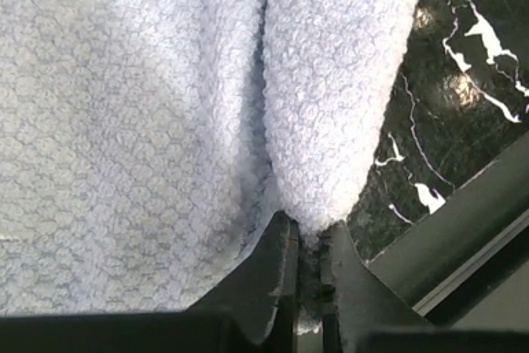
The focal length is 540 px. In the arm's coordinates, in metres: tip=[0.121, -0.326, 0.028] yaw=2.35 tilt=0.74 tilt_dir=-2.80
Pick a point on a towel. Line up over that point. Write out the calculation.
Towel: pixel (144, 28)
Spot straight below the gripper: (288, 212)
Offset right in the image ≈ -0.041 m
Offset up in the image ≈ 0.055 m
Image right, in the arm's axes = (cos(yaw), sin(yaw)) = (cos(2.35), sin(2.35)) = (-0.703, 0.711)
Image up, in the arm's axes = (-sin(yaw), cos(yaw)) = (-0.711, -0.703)
Move = offset right · image right + offset up · image up = -0.041 · (-0.703, 0.711) + 0.055 · (-0.711, -0.703) = (-0.010, -0.068) m
Target = tip + move = (0.121, -0.326) + (-0.010, -0.068) = (0.111, -0.394) m
Length of the move = √((-0.010)² + (-0.068)²) = 0.069 m
Lined up already (within 0.02 m)? 0.069 ≥ 0.02, so no
